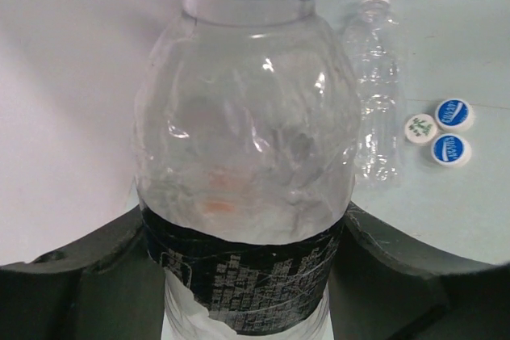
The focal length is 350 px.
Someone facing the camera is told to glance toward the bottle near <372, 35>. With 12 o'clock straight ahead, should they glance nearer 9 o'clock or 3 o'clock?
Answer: 9 o'clock
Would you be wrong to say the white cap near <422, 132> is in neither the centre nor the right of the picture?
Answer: yes
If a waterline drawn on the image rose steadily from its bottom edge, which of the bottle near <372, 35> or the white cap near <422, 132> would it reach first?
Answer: the white cap
